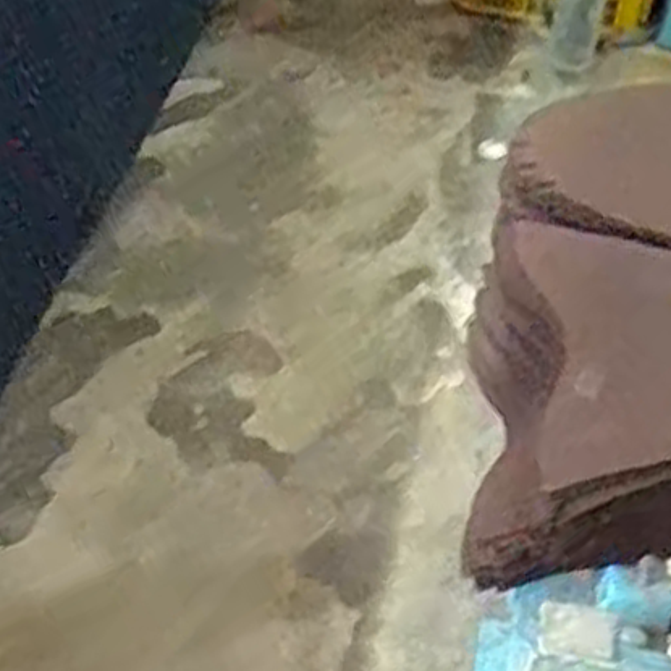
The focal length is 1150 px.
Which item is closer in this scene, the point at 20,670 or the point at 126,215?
the point at 20,670

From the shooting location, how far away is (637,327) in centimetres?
87.7

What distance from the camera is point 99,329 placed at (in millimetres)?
1760

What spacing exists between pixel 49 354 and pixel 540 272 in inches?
39.07

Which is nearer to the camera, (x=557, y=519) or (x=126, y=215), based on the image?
(x=557, y=519)

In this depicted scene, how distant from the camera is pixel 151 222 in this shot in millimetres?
1891

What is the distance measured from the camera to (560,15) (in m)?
2.041

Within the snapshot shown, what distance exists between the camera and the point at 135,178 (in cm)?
195.0

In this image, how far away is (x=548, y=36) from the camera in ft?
6.765

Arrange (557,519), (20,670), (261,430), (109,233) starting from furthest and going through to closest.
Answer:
(109,233) > (261,430) > (20,670) > (557,519)

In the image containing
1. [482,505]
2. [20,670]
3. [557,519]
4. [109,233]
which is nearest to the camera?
[557,519]

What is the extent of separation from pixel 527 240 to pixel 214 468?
80.1 cm

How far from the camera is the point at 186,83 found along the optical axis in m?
1.977

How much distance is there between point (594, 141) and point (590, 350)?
22.6 centimetres

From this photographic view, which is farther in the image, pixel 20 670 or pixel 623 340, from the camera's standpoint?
pixel 20 670

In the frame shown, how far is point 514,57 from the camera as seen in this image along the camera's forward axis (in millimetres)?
2072

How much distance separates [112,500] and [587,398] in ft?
3.024

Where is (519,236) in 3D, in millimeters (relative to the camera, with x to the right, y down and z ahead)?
(153, -82, 970)

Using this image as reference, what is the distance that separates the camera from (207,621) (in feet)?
4.977

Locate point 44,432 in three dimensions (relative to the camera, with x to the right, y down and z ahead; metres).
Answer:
(-0.417, 0.139, 1.635)

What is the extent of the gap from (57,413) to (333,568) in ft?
1.525

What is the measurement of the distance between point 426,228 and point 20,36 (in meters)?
0.778

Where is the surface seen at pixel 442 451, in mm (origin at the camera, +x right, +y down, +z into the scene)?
(148, 163, 1621)
